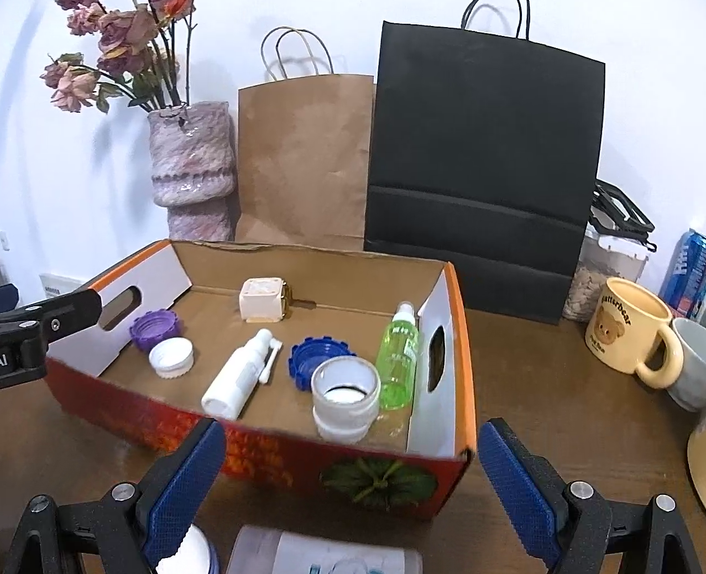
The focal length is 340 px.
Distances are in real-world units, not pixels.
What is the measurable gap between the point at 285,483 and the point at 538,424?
19.8 cm

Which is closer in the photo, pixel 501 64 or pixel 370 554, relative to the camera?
pixel 370 554

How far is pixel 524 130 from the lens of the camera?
0.973ft

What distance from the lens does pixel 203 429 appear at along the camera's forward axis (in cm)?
9.0

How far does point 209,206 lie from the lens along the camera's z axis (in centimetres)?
46.2

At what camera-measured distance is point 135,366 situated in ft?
0.859

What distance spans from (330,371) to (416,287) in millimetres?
153

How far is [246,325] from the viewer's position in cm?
33.4

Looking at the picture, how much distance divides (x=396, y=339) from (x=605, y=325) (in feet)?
0.791

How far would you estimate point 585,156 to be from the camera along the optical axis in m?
0.282

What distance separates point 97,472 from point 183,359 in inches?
4.82

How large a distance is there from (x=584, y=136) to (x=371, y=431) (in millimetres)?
356

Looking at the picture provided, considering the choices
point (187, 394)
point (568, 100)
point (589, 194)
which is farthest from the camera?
point (589, 194)

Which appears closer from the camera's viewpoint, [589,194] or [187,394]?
[187,394]

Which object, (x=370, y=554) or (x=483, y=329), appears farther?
(x=483, y=329)

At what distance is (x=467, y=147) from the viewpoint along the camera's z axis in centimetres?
32.4

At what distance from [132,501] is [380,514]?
15.2 cm

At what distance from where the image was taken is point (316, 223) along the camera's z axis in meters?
0.436

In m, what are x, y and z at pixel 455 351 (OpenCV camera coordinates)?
(0.065, 0.040, 0.206)

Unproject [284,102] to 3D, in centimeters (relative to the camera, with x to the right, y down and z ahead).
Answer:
(-8.9, -25.0, 40.2)

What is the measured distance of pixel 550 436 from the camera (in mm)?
215

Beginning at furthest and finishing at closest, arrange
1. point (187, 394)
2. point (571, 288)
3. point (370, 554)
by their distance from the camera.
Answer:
point (571, 288), point (187, 394), point (370, 554)

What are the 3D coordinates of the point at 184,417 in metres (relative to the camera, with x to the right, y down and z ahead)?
(-0.086, 0.064, 0.148)
